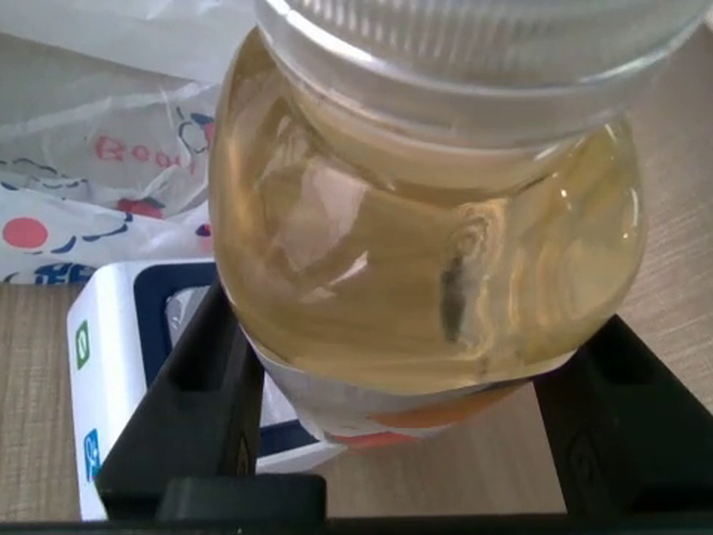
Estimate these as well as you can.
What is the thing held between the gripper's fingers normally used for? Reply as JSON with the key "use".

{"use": "holding liquid"}

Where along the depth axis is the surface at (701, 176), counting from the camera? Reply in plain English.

In camera coordinates, the surface at (701, 176) has a depth of 0.326 metres.

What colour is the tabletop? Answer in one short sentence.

The tabletop is brown.

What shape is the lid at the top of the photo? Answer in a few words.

Round, with a ridged edge

